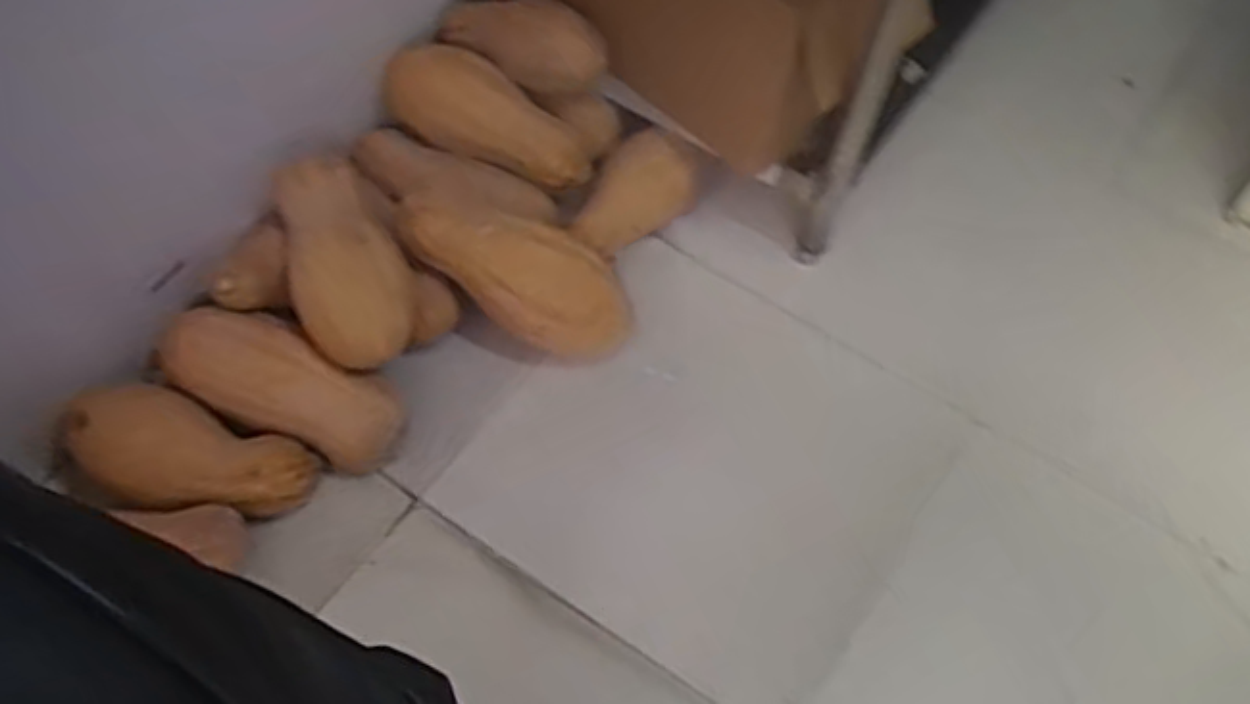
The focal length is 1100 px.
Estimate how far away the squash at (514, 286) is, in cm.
159.3
